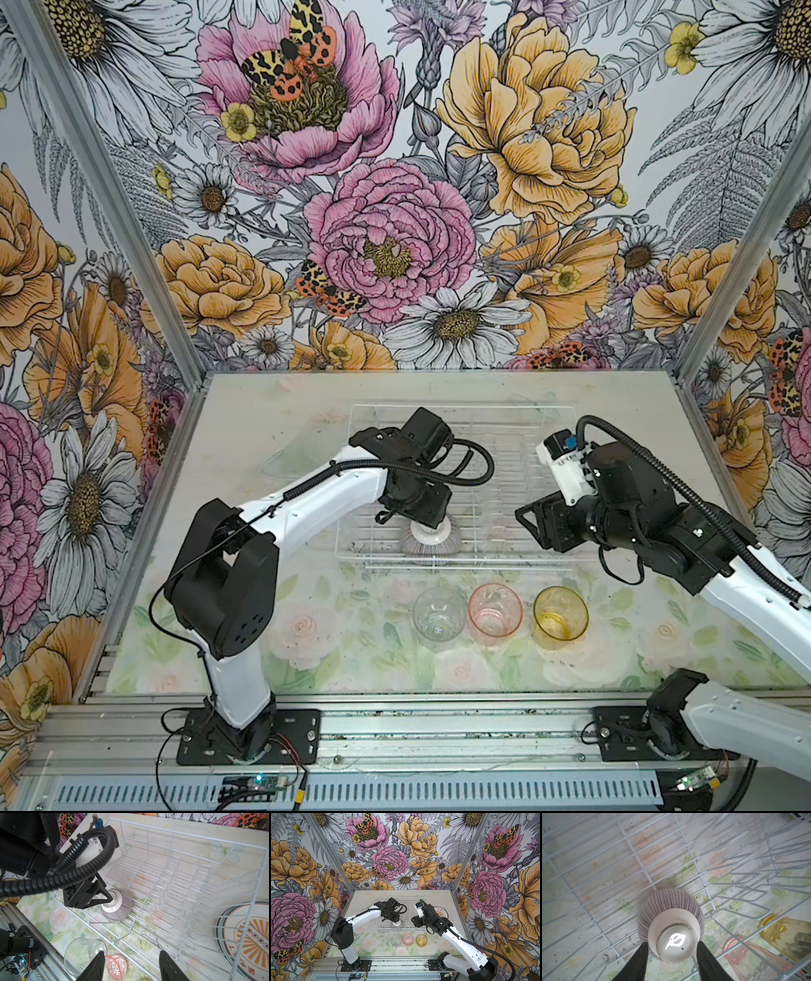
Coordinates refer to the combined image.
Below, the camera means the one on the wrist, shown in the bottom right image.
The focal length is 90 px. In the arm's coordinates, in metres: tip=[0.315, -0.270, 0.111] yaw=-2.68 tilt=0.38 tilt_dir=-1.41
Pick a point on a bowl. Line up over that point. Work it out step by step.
Bowl: pixel (670, 903)
Going straight down, the gripper lands at: (671, 942)
Error right in the picture: about 0.001 m
Error up in the picture: about 0.036 m
Picture right, in the arm's axes = (cos(yaw), sin(yaw)) = (cos(-2.68), sin(-2.68)) = (-0.895, -0.445)
Picture up, in the arm's axes = (-sin(yaw), cos(yaw)) = (0.445, -0.895)
Move = error right * picture right + error up * picture up = 0.001 * (-0.895, -0.445) + 0.036 * (0.445, -0.895) = (0.015, -0.033) m
Target = tip + move = (0.315, -0.270) + (0.015, -0.033) = (0.330, -0.303) m
Length of the move = sqrt(0.015^2 + (-0.033)^2) = 0.036 m
Lined up to begin with (within 0.02 m)? 0.036 >= 0.02, so no
